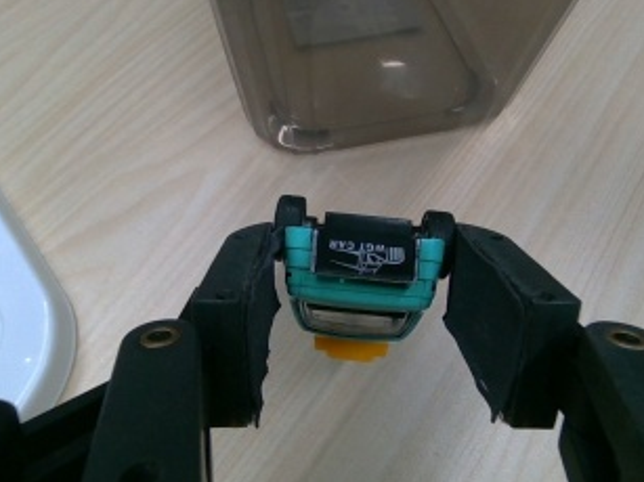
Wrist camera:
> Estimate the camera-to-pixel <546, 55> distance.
around 24.1 centimeters
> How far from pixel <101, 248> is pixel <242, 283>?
around 13.5 centimeters
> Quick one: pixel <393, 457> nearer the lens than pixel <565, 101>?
yep
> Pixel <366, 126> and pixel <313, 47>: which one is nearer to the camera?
pixel <313, 47>
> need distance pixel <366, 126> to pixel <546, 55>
around 11.9 centimeters
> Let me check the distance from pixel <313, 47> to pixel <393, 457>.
around 14.2 centimeters
